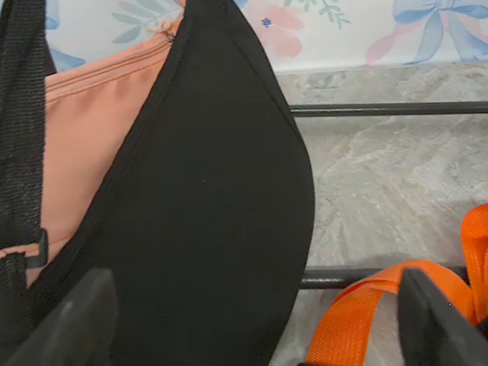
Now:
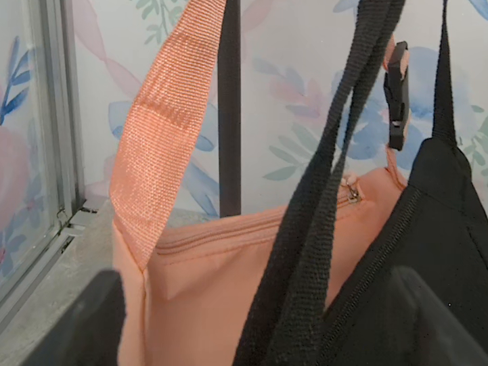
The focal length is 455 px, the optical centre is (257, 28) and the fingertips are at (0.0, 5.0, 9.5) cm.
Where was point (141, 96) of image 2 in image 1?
out of view
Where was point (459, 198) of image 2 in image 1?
[224, 19]
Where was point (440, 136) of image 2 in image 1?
out of view
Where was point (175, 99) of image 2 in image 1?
out of view
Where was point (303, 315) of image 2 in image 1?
[22, 123]
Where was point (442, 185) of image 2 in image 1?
[208, 11]
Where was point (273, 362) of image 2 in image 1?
out of view
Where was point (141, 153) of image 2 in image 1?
out of view
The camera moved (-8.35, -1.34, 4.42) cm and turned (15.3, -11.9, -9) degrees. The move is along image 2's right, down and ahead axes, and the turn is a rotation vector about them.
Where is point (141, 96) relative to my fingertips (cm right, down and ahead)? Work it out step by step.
In image 1: out of view, so can't triangulate
Depth by eye ~ 20.7 cm
Right of the camera ~ -5.3 cm
Down from the camera ~ 2.9 cm
From the fingertips = (right, down, depth) - fingertips = (-5.3, 2.9, 20.7) - (0.0, 5.0, 9.5) = (-5.3, -2.1, 11.2) cm
If I closed now, would that point be between the fingertips? no
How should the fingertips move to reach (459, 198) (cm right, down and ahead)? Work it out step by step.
In image 1: (224, 19)
Lens distortion: small
With the camera's turn undone = (224, 19) rotated by (-15.3, 11.9, 9) degrees = (312, 145)
Parallax in x = 312 - 459 = -147 px
Pixels from centre = 312 - 257 = 55 px
Depth = (focal length * move right - pixels from centre * move ahead) / parallax = (455 * (-8.35) - 55 * 4.42) / (-147) = (-3799.25 - 243.1) / (-147) = -4042.35 / (-147) = 27.5 cm
Right of the camera ~ 12.3 cm
Down from the camera ~ 9.6 cm
From the fingertips = (right, down, depth) - fingertips = (12.3, 9.6, 27.5) - (0.0, 5.0, 9.5) = (12.3, 4.6, 18.0) cm
If I closed now, would that point be between the fingertips? no
